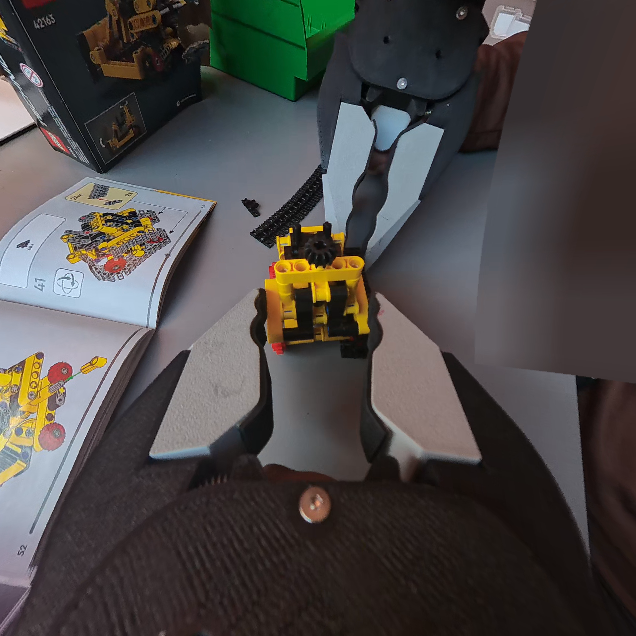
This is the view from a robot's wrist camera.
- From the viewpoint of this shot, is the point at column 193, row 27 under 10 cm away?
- no
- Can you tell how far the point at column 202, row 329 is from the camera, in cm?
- 17.3 cm
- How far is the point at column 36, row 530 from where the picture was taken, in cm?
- 11.5 cm
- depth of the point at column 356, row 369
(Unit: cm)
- 17.2 cm
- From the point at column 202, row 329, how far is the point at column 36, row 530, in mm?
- 112 mm
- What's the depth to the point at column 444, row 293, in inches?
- 8.1 in
